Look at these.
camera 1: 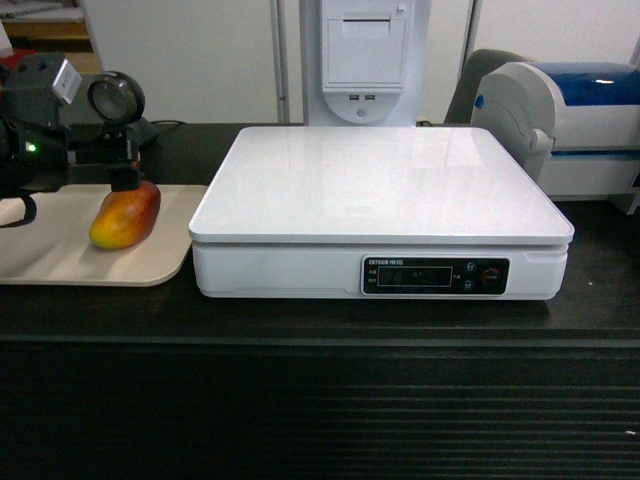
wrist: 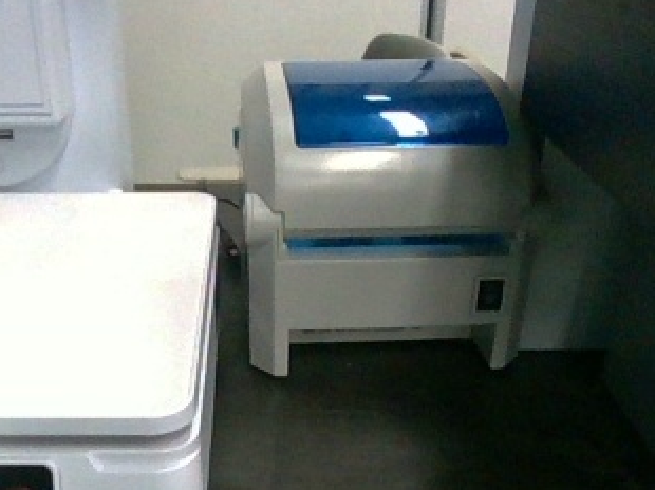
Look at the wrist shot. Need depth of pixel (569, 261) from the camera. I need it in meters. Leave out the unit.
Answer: 0.548
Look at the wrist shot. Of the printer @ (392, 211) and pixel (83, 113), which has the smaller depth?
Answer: printer @ (392, 211)
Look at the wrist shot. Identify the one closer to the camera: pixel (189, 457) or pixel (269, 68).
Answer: pixel (189, 457)
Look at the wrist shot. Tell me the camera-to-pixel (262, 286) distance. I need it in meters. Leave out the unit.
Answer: 0.526
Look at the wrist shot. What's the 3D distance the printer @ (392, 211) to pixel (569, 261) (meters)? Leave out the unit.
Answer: 0.122
